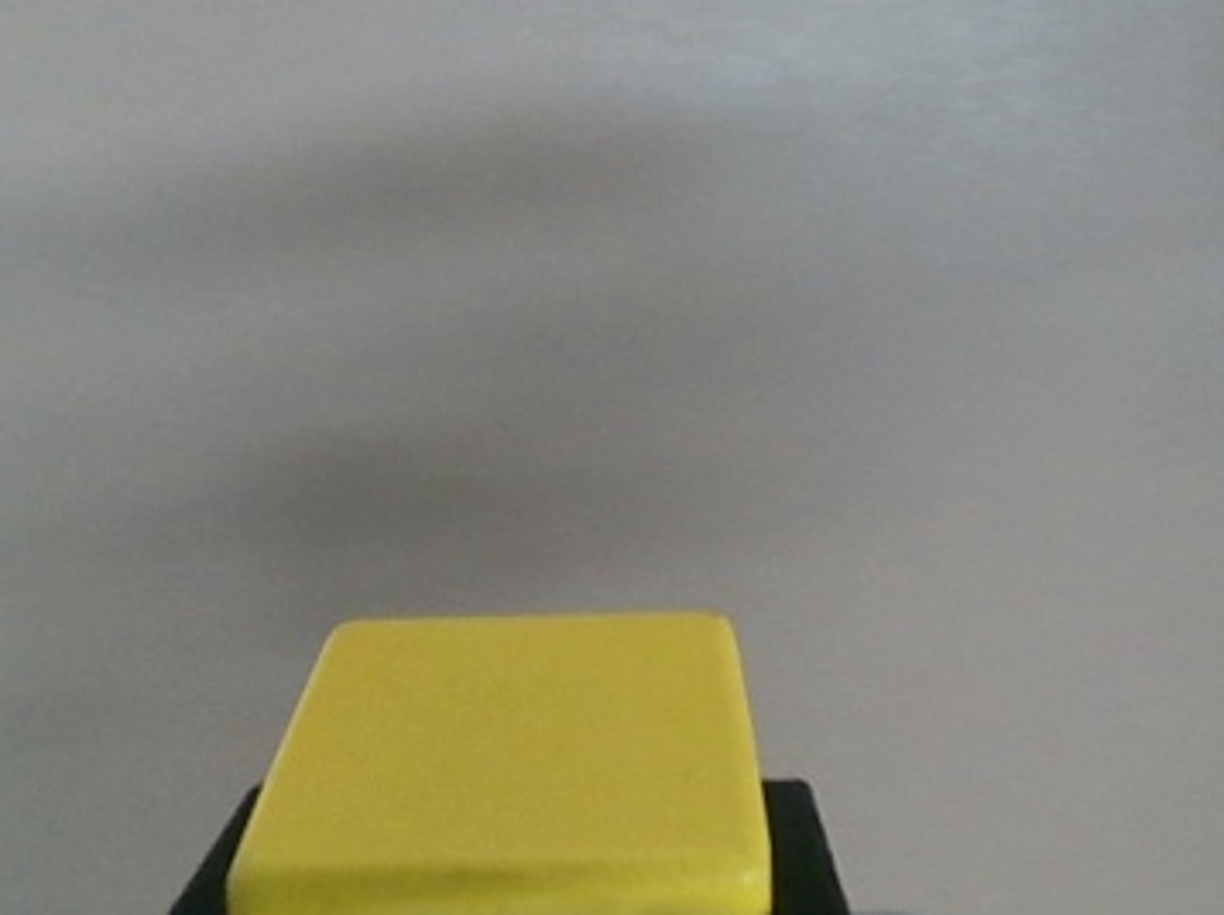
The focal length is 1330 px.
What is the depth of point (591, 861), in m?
0.121
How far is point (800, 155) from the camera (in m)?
0.366
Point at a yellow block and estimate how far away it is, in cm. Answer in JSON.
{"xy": [495, 896], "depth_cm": 12.0}
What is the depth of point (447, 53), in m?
0.364
